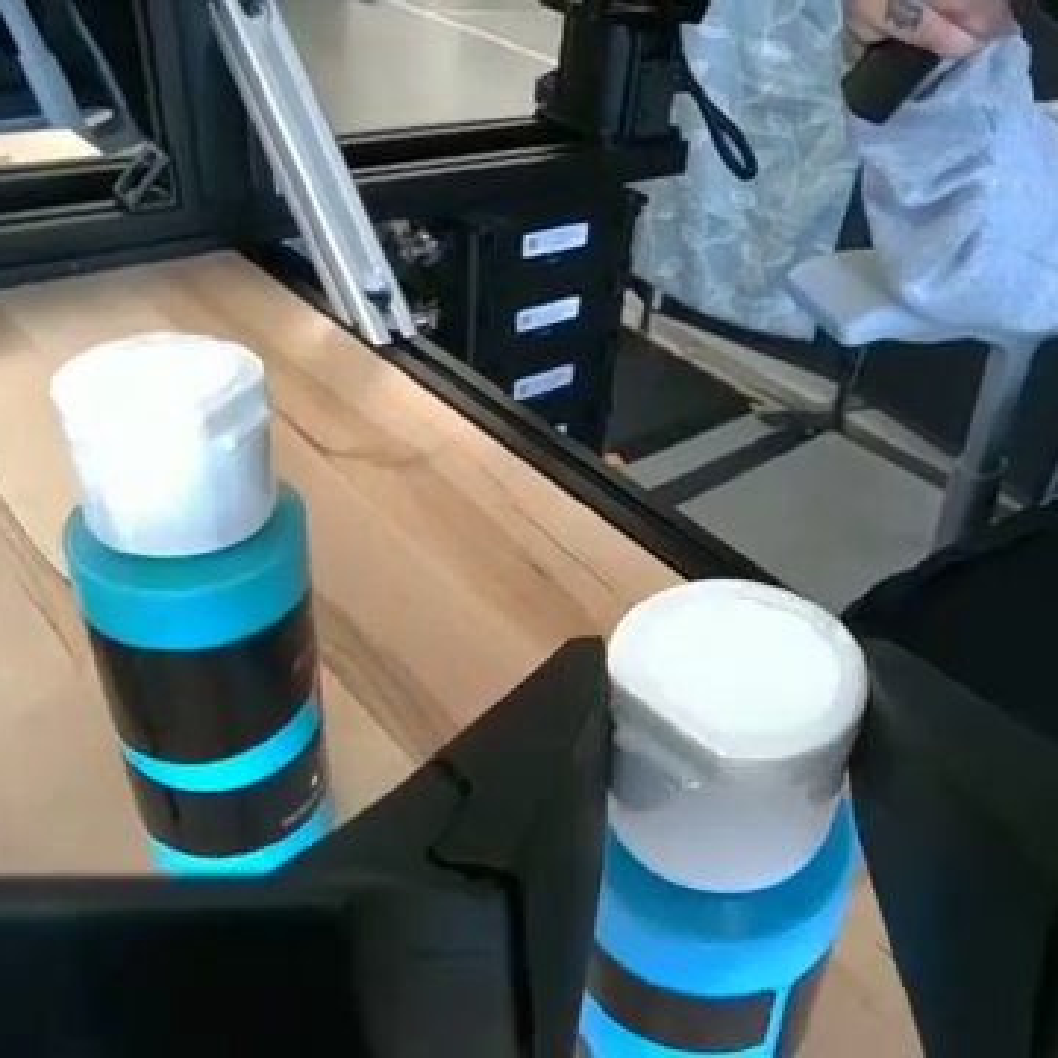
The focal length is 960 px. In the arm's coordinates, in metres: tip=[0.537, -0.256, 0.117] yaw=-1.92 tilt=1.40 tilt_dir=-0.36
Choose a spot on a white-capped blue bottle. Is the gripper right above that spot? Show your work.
White-capped blue bottle: at (186, 527)
Where the gripper would land: (734, 702)
Error right in the picture ≈ -0.074 m
Error up in the picture ≈ 0.027 m
Picture right, in the arm's axes = (cos(yaw), sin(yaw)) = (cos(-1.92), sin(-1.92)) = (-0.342, -0.940)
Picture up, in the arm's axes = (-sin(yaw), cos(yaw)) = (0.940, -0.342)
Move = error right × picture right + error up × picture up = -0.074 × (-0.342, -0.940) + 0.027 × (0.940, -0.342) = (0.051, 0.060) m
New position = tip + move = (0.537, -0.256) + (0.051, 0.060) = (0.588, -0.196) m
Distance to move = √(0.051² + 0.060²) = 0.079 m
Lined up (within 0.02 m)? 0.079 ≥ 0.02, so no
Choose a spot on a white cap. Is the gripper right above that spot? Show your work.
White cap: at (160, 395)
Where the gripper would land: (734, 702)
Error right in the picture ≈ -0.076 m
Error up in the picture ≈ 0.032 m
Picture right, in the arm's axes = (cos(yaw), sin(yaw)) = (cos(-1.92), sin(-1.92)) = (-0.342, -0.940)
Picture up, in the arm's axes = (-sin(yaw), cos(yaw)) = (0.940, -0.342)
Move = error right × picture right + error up × picture up = -0.076 × (-0.342, -0.940) + 0.032 × (0.940, -0.342) = (0.056, 0.060) m
New position = tip + move = (0.537, -0.256) + (0.056, 0.060) = (0.593, -0.196) m
Distance to move = √(0.056² + 0.060²) = 0.082 m
Lined up (within 0.02 m)? 0.082 ≥ 0.02, so no
